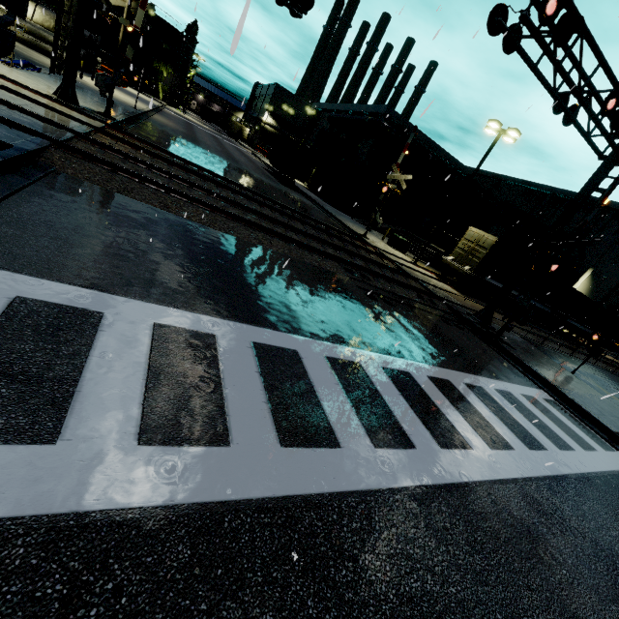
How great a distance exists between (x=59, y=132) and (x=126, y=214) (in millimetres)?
4468

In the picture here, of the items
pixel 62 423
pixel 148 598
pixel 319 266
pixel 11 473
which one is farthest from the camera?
pixel 319 266

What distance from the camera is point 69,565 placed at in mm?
1873

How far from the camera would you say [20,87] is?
11297 mm

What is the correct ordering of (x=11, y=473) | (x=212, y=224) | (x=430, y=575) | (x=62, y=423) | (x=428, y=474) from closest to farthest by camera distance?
(x=11, y=473)
(x=62, y=423)
(x=430, y=575)
(x=428, y=474)
(x=212, y=224)

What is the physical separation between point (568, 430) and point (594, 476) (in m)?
1.91

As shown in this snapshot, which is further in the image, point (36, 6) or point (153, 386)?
point (36, 6)

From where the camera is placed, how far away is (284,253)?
32.7 feet

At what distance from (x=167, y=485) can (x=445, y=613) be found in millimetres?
2622

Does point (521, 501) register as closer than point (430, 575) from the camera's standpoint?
No

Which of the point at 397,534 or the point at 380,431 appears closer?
the point at 397,534

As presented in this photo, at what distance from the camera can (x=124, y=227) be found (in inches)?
241

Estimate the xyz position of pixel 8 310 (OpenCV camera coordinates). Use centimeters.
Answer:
(-313, 2, 321)

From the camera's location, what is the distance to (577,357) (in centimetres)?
2122

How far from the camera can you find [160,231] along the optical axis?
6.80m

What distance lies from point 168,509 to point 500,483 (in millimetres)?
4768

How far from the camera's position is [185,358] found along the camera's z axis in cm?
383

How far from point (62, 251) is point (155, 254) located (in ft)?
4.82

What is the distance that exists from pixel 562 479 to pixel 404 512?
14.6ft

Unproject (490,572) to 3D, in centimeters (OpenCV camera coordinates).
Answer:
(191, 277, 326)

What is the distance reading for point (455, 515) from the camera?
12.1 ft

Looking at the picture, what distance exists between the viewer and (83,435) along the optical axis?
2529mm

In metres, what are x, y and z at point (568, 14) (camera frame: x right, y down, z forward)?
(6.41, -7.32, 7.66)
